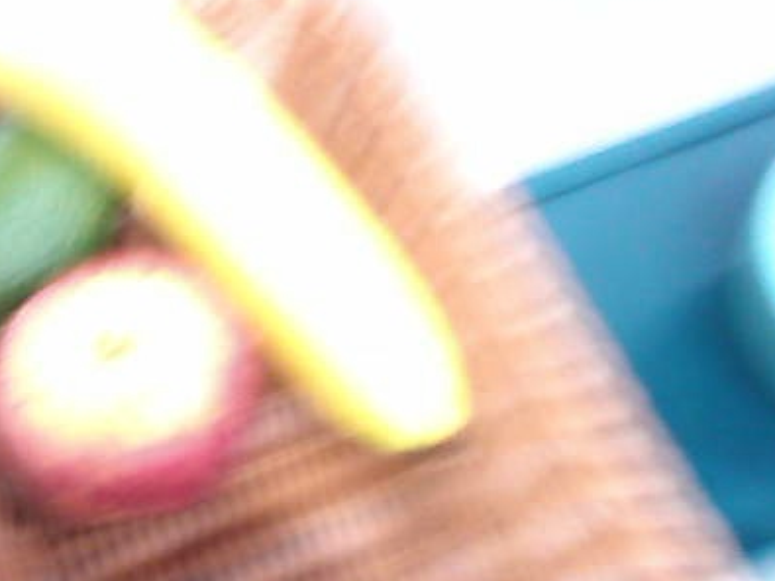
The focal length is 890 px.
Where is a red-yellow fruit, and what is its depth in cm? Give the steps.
Pixel: (118, 383)
Endpoints: (20, 491), (214, 297)
Size in pixels = sqrt((214 - 20)^2 + (491 - 297)^2) = 274 px
Physical size ≈ 7.3 cm
Distance from the camera = focal length * physical size / size in pixels = 890 * 7.3 / 274 = 23.7 cm
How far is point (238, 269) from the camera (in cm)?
26.0
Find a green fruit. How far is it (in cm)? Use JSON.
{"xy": [14, 211], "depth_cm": 26.0}
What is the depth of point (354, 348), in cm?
26.6
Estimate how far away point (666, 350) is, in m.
0.324
